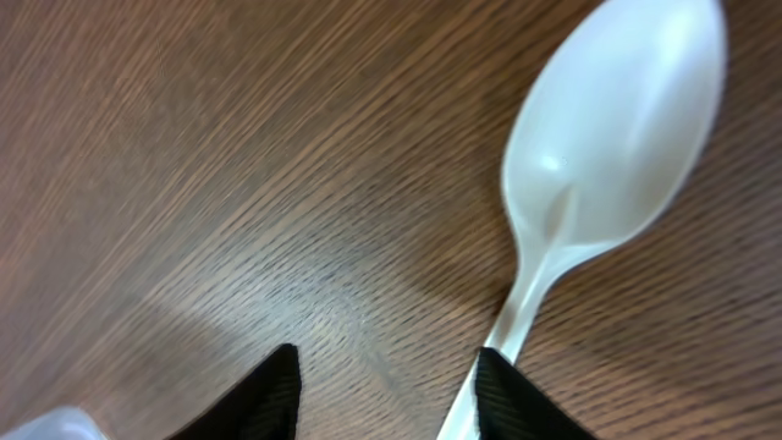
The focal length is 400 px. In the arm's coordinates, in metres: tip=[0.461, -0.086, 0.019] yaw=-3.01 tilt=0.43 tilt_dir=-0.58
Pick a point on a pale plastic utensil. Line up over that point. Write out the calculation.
Pale plastic utensil: at (615, 121)
Spot straight below the gripper: (419, 317)
Offset right in the picture ≈ 0.048 m
Offset up in the picture ≈ 0.058 m
Picture right, in the arm's axes = (cos(yaw), sin(yaw)) = (cos(-3.01), sin(-3.01)) = (-0.991, -0.131)
Picture up, in the arm's axes = (-sin(yaw), cos(yaw)) = (0.131, -0.991)
Move = offset right · picture right + offset up · picture up = 0.048 · (-0.991, -0.131) + 0.058 · (0.131, -0.991) = (-0.040, -0.064) m
New position = tip + move = (0.461, -0.086) + (-0.040, -0.064) = (0.421, -0.150) m
Length of the move = √((-0.040)² + (-0.064)²) = 0.075 m
Lined up before the move (within 0.02 m)? 0.075 ≥ 0.02, so no
